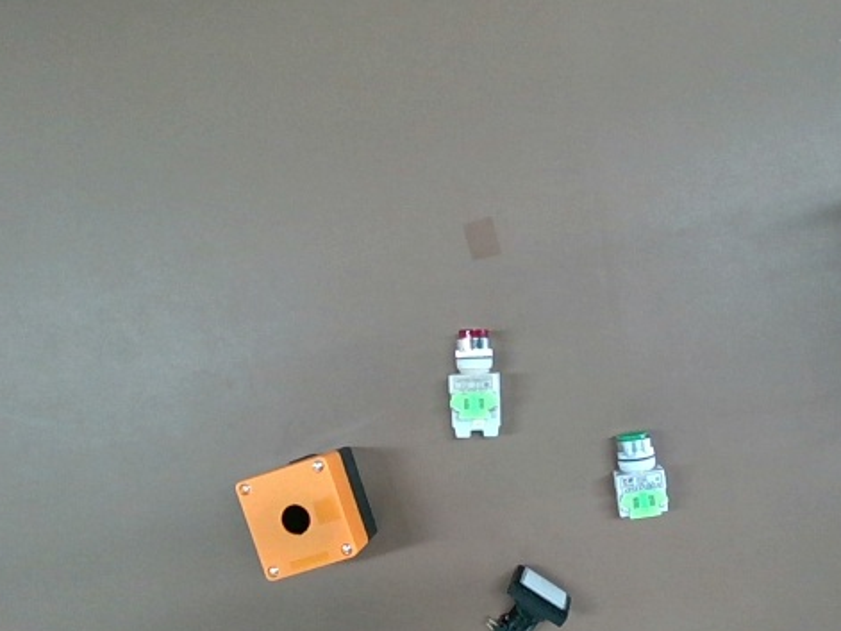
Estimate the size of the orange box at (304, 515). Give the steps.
Physical size ~ 8.6 cm
Endpoints: (251, 533), (364, 495)
Size in pixels = sqrt((364 - 251)**2 + (533 - 495)**2) = 119 px
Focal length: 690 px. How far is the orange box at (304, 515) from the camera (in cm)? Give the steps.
Depth = focal length * physical size / size in pixels = 690 * 8.6 / 119 = 49.9 cm
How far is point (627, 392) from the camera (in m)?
0.54
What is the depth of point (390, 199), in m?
0.54
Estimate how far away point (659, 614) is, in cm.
55.5
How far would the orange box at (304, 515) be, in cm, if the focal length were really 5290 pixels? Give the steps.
Depth = focal length * physical size / size in pixels = 5290 * 8.6 / 119 = 382.3 cm
